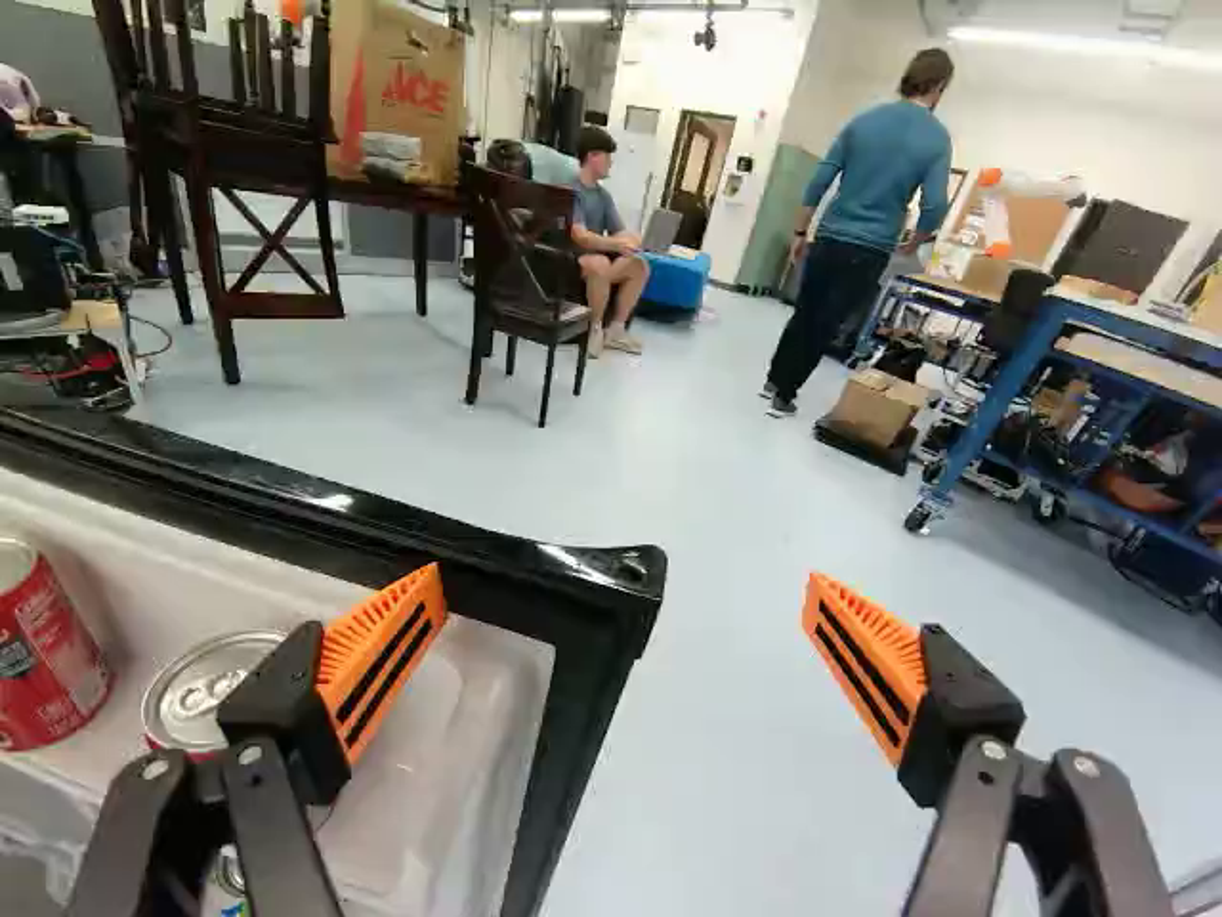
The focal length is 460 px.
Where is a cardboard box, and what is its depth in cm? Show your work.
Location: (875, 405)
Endpoints: (844, 387), (910, 422)
Size in the image = sqrt((910 - 844)^2 + (422 - 387)^2) = 75 px
Physical size ≈ 39.9 cm
Depth = focal length * physical size / size in the image = 460 * 39.9 / 75 = 244.7 cm
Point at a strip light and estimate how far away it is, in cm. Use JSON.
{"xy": [1083, 46], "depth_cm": 461.2}
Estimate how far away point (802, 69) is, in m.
5.33
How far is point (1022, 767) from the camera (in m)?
0.10
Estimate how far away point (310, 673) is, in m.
0.11
